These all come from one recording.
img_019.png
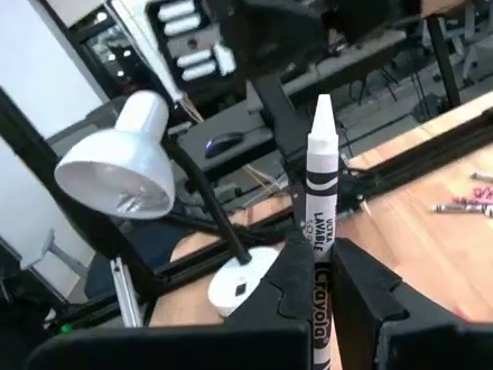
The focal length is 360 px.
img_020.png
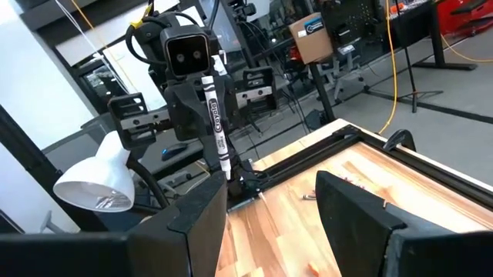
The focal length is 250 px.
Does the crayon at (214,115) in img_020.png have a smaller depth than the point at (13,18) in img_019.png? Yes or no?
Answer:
Yes.
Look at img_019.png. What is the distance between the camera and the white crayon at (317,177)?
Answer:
About 0.09 m.
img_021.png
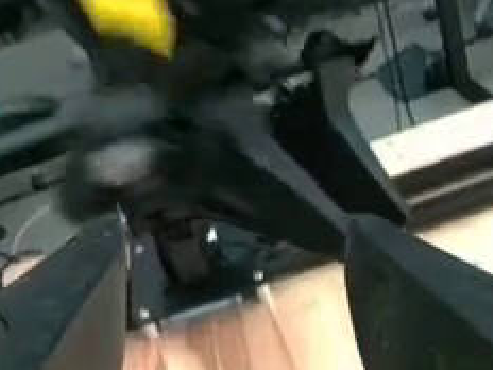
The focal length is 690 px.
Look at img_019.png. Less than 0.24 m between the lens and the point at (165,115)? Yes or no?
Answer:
No.
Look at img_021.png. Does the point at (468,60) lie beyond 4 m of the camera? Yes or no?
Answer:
No.
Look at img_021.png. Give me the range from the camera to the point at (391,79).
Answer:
About 2.86 m.
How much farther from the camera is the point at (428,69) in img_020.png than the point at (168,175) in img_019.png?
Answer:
2.51 m.
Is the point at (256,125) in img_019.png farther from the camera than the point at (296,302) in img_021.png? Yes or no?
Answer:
Yes.
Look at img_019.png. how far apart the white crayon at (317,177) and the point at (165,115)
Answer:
About 0.43 m.
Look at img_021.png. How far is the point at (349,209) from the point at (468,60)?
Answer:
About 2.81 m.
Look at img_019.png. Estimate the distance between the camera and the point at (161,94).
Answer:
About 3.38 m.
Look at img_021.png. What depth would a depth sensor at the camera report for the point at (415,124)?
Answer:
About 2.57 m.
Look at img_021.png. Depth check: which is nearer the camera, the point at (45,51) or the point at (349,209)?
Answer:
The point at (349,209).
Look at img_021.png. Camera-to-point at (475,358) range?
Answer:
About 0.07 m.
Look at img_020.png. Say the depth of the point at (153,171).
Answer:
About 1.04 m.
